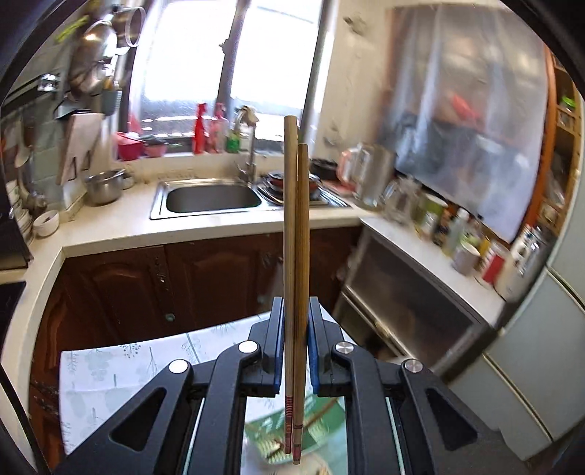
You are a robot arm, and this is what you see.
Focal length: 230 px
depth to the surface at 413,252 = 71.3 cm
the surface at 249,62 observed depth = 108.3 cm
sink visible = yes
